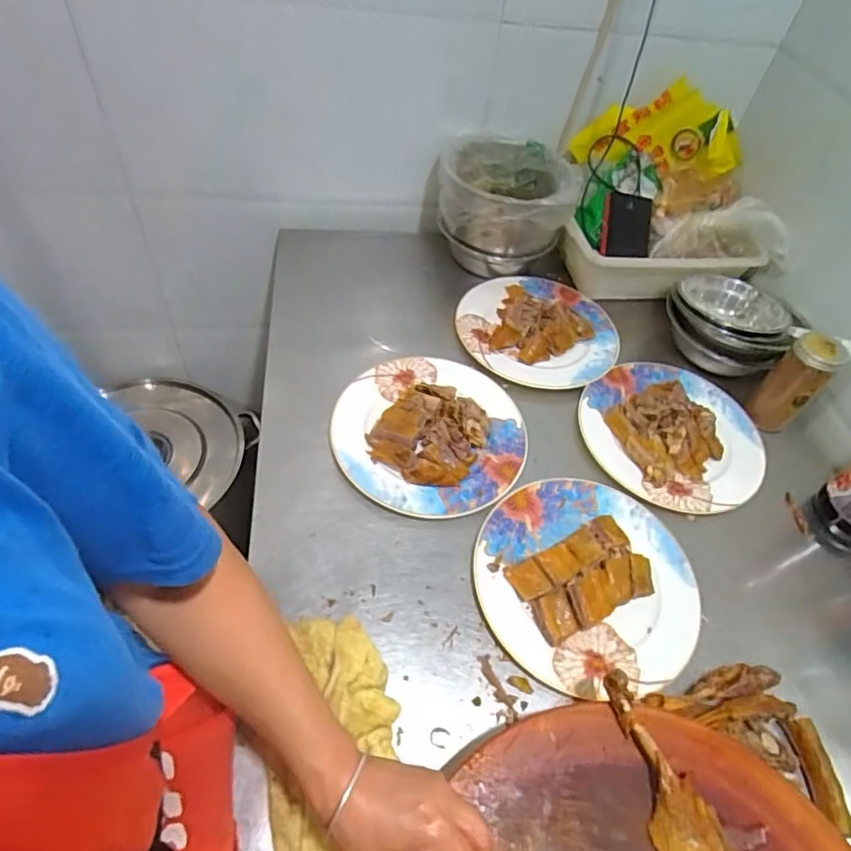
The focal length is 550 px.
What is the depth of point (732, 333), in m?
0.84
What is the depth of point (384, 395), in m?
0.71
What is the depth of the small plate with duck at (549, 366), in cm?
89.6
